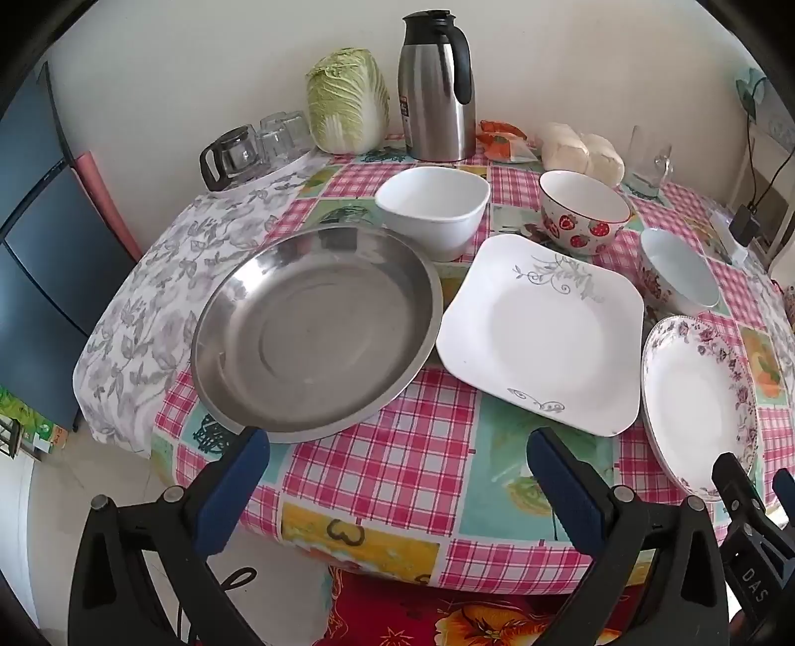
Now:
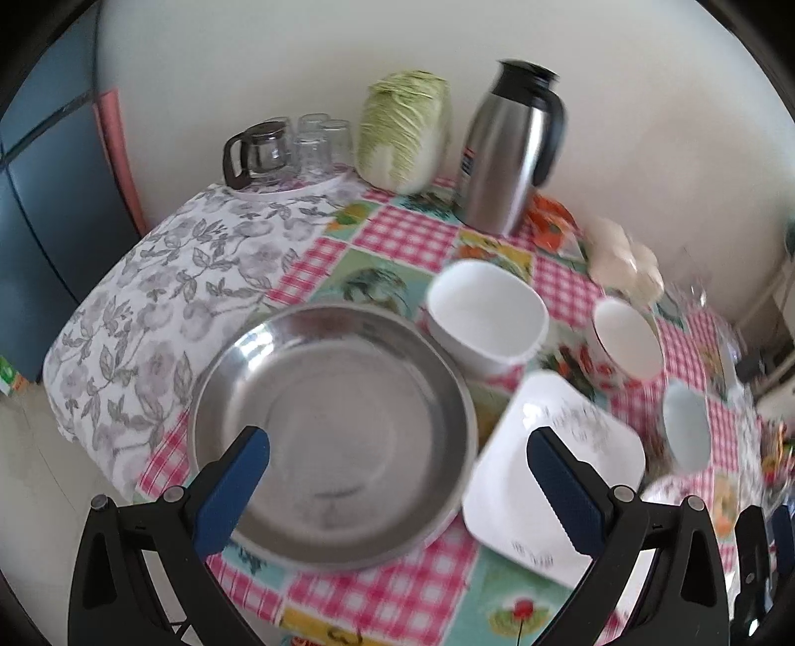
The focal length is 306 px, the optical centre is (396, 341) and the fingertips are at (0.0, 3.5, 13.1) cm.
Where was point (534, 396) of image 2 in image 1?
[499, 256]
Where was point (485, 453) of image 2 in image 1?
[453, 303]
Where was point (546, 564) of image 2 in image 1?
[556, 410]
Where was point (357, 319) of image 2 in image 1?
[325, 237]
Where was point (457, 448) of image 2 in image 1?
[426, 306]
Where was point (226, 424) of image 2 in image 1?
[227, 351]
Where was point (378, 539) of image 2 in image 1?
[364, 402]
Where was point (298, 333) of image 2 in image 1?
[277, 263]
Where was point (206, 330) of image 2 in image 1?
[207, 290]
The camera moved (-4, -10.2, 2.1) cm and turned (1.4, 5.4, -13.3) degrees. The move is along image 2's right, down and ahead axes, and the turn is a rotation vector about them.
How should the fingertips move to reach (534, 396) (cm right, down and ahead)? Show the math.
Match in image 1: (499, 256)
Lens distortion: too large to triangulate
Depth by eye: about 25.5 cm
Right of the camera: about 12.6 cm
Down from the camera: about 5.0 cm
From the fingertips = (right, down, depth) - fingertips = (12.6, 5.0, 25.5) - (0.0, 3.5, 13.1) = (12.6, 1.5, 12.4) cm
If I closed now, would that point be between the fingertips? no
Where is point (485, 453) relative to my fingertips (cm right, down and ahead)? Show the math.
Match in image 1: (453, 303)
Lens distortion: too large to triangulate
Depth by eye: about 21.7 cm
Right of the camera: about 6.8 cm
Down from the camera: about 8.6 cm
From the fingertips = (right, down, depth) - fingertips = (6.8, 8.6, 21.7) - (0.0, 3.5, 13.1) = (6.8, 5.1, 8.6) cm
If I closed now, would that point be between the fingertips? no
